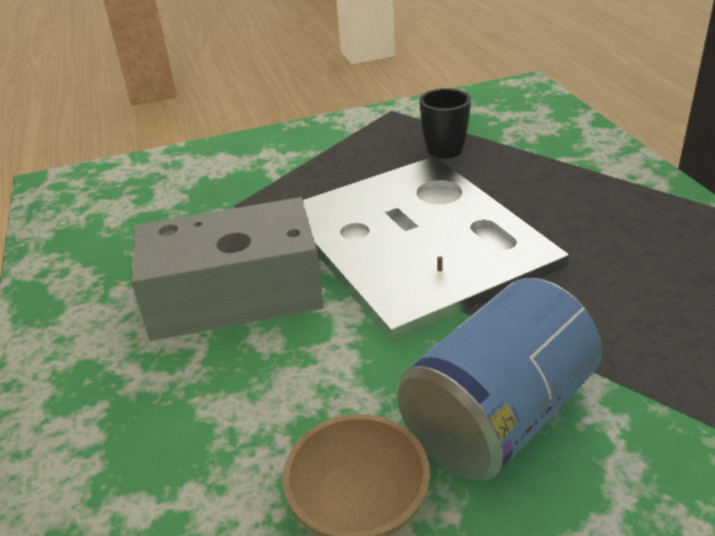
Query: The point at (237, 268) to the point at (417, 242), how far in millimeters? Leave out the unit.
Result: 155
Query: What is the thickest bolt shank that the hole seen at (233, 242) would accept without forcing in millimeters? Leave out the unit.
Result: 25
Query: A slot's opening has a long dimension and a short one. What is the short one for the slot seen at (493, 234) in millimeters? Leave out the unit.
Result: 23
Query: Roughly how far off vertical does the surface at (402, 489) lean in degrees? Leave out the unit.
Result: 55
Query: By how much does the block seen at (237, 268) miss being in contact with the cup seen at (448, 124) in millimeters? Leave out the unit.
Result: 182
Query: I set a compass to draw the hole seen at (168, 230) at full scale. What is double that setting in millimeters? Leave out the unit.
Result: 15
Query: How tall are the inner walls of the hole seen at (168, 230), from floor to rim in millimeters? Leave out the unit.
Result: 5
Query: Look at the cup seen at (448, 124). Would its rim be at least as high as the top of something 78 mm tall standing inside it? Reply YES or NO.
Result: NO
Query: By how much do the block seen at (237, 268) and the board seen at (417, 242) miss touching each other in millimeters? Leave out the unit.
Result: 5
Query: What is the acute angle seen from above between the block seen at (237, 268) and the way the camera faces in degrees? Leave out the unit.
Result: 81
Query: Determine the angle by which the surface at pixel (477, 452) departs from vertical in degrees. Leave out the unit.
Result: 0
